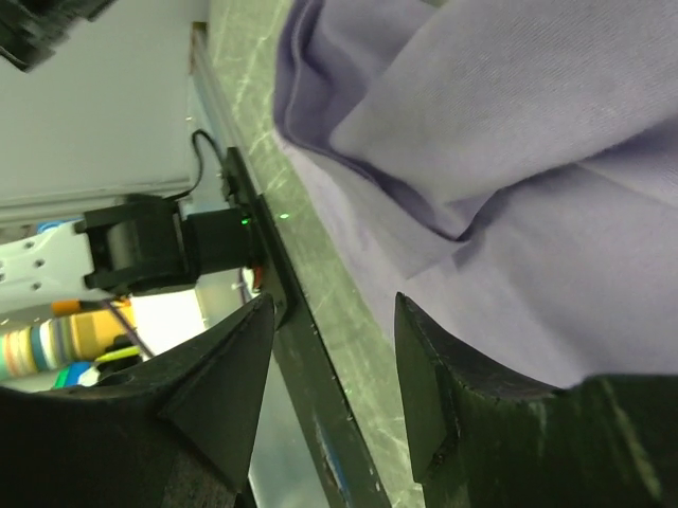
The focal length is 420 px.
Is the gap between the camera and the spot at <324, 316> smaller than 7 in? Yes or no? No
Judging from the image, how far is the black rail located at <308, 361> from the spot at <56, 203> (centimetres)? About 52.7 cm
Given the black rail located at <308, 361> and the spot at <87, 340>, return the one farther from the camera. The spot at <87, 340>
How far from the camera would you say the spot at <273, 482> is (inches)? About 23.1 in
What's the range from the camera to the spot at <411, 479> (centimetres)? About 26.2 cm
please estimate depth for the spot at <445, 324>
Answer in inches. About 8.1 in
